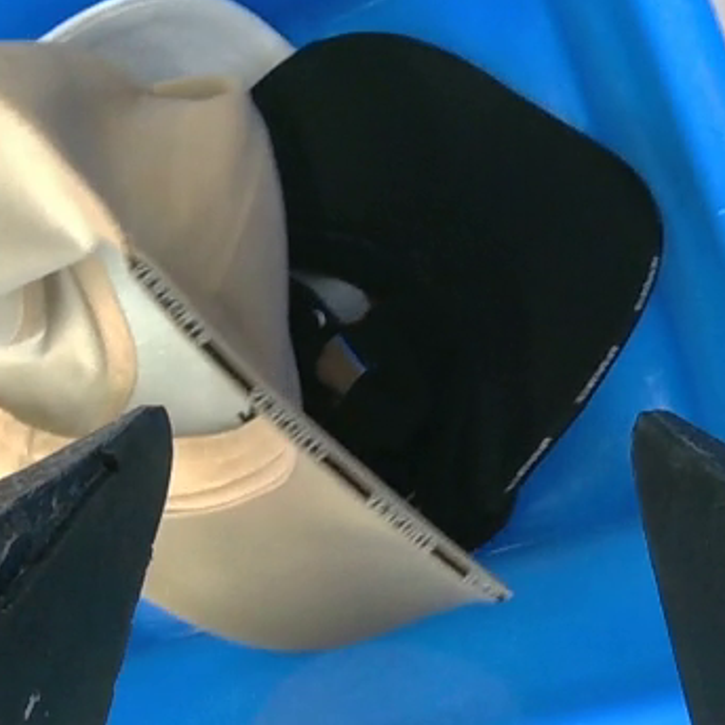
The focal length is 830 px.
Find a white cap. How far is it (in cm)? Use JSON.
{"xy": [173, 20], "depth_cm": 30.3}
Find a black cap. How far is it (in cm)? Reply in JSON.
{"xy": [466, 283], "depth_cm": 29.3}
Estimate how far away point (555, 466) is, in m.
0.328
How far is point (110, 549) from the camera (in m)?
0.120
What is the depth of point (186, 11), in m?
0.302
